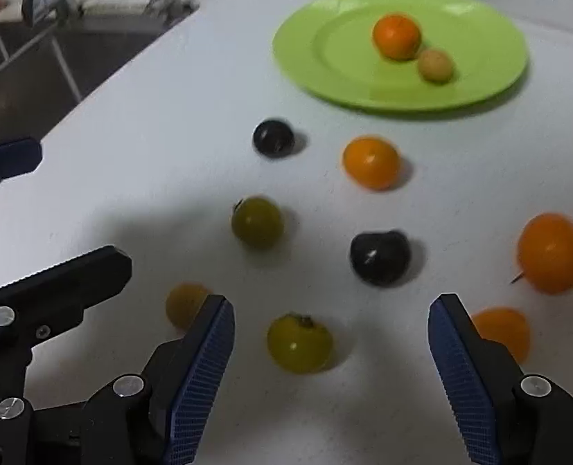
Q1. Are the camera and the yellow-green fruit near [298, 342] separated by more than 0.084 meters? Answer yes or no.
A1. Yes.

